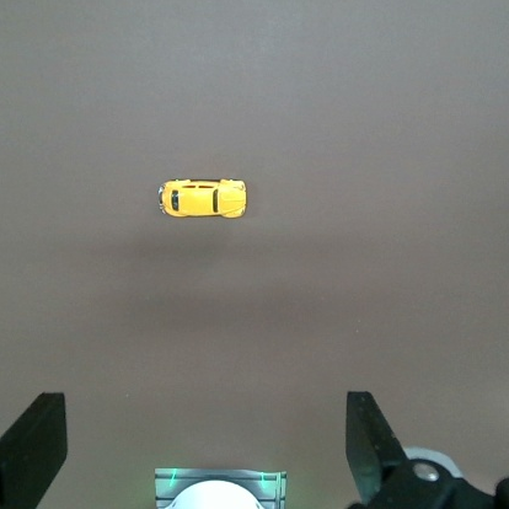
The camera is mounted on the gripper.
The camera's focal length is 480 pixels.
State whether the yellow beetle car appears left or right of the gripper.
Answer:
left
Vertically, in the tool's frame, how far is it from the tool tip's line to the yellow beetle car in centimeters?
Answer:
up 5.0 cm
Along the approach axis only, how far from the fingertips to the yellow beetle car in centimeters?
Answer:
around 42.6 cm
